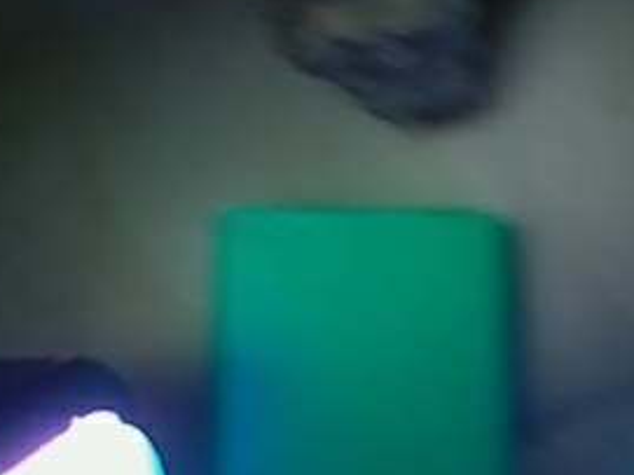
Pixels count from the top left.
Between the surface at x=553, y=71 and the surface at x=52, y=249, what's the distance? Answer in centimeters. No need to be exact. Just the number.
6
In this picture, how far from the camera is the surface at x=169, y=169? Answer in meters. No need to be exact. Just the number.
0.09
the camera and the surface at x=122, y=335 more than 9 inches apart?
no
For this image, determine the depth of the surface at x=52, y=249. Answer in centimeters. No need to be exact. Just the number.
10
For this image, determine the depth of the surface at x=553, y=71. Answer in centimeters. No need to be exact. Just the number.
9
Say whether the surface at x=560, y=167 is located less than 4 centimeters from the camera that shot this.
no
